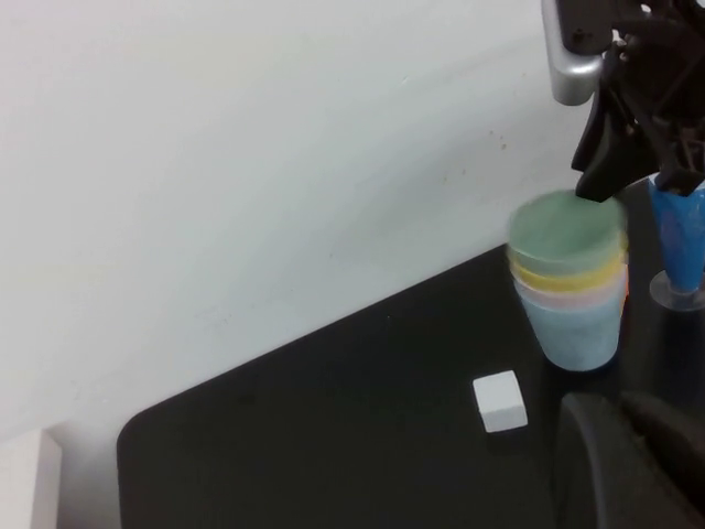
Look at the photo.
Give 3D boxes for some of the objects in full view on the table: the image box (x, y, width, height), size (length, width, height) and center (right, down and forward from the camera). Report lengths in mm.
- stacked pastel cup: [508, 191, 120, 180]; [79, 71, 144]; [174, 29, 526] mm
- white cube: [473, 370, 55, 63]; [35, 34, 29]; [120, 114, 541] mm

